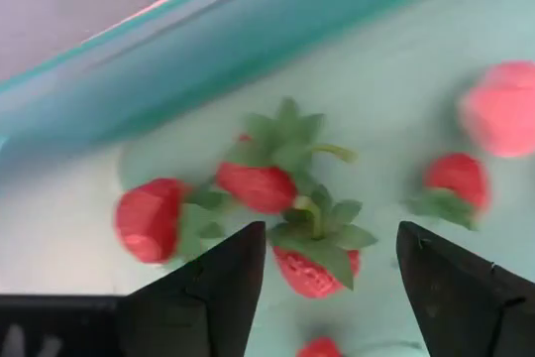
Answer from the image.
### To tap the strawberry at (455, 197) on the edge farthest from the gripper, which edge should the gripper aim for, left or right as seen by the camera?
Right.

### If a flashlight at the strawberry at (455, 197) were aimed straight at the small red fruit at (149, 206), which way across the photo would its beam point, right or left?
Left.

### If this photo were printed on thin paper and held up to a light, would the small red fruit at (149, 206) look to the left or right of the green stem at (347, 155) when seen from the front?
Left.

